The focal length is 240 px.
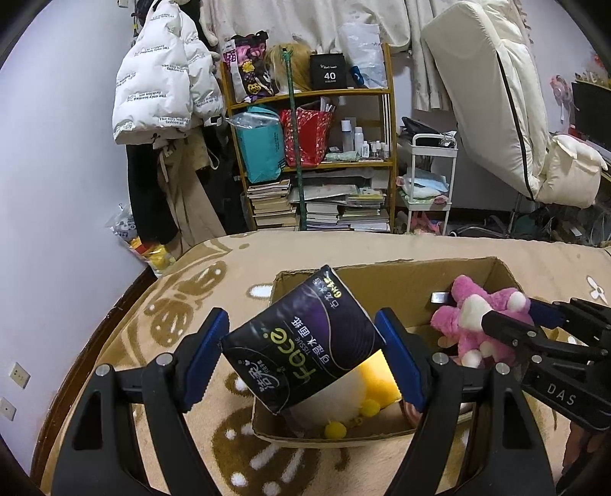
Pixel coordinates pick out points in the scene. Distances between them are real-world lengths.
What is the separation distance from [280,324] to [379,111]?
1.22 metres

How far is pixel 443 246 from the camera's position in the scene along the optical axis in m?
0.41

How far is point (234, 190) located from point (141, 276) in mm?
678

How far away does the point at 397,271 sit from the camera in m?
0.21

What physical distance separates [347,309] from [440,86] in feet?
3.84

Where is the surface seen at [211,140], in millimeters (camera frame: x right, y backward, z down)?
(-435, -987, -521)

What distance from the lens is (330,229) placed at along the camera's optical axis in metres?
1.11

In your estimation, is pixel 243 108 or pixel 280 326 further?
pixel 243 108

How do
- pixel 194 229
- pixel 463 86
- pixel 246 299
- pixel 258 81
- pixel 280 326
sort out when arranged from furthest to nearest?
1. pixel 194 229
2. pixel 258 81
3. pixel 463 86
4. pixel 246 299
5. pixel 280 326

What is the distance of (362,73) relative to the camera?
0.73 m

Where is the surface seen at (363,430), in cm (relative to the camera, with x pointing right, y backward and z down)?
(5.9, -17.1, 17.5)

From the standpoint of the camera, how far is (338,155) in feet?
3.16

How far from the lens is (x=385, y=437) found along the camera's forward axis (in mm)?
95

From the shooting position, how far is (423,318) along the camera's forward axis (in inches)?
9.77

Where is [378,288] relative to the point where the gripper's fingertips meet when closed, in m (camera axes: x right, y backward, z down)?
(0.074, -0.088, 0.003)

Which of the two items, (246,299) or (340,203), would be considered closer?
(246,299)

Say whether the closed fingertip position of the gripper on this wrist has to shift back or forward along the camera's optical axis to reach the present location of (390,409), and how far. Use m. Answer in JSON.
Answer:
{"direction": "forward", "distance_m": 0.053}

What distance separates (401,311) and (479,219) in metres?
1.43

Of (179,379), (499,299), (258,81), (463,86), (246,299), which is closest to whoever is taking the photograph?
(179,379)

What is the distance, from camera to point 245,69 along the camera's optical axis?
709 millimetres

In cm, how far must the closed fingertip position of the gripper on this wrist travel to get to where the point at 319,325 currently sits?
3.4

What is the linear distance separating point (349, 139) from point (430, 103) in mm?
441

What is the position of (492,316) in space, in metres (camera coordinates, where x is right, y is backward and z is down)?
(0.141, -0.127, 0.050)

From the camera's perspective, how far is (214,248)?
1.672 ft

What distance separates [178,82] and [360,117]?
859 millimetres

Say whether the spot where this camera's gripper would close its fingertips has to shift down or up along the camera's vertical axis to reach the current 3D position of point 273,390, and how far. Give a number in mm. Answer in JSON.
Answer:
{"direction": "down", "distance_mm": 31}

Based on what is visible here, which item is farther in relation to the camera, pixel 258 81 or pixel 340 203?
pixel 340 203
